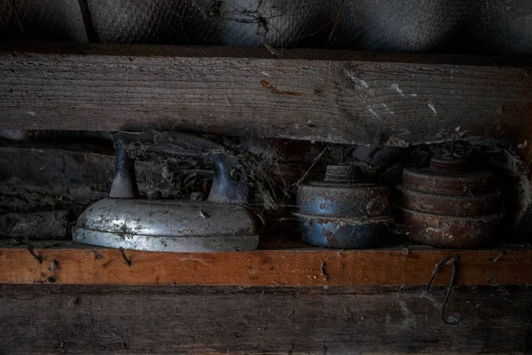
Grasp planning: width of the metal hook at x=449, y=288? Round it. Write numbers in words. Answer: six centimetres
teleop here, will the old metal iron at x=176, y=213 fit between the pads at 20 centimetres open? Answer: yep
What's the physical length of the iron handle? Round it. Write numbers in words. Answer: fourteen centimetres
